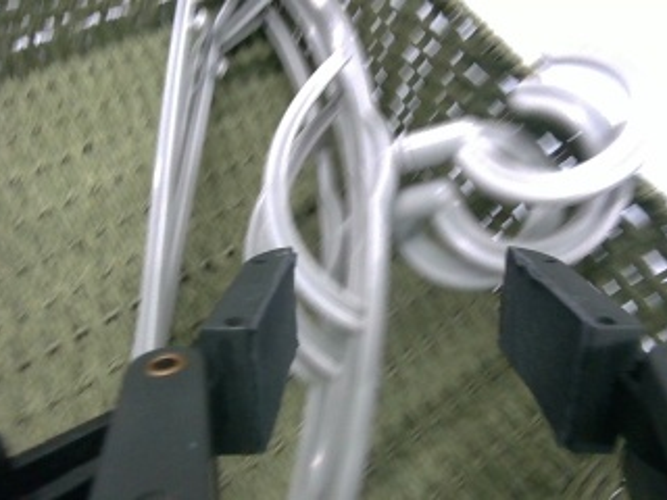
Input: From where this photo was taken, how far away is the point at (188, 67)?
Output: 27.4 centimeters
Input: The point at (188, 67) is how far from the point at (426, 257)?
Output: 19.6 centimeters
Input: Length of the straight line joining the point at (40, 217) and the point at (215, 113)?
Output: 10.7 centimeters
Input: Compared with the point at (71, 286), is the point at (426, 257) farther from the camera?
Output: nope
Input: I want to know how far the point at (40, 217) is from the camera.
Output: 24.1 centimeters
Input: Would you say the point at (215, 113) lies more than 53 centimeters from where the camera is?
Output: nope
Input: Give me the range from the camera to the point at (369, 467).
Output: 20.2 centimeters
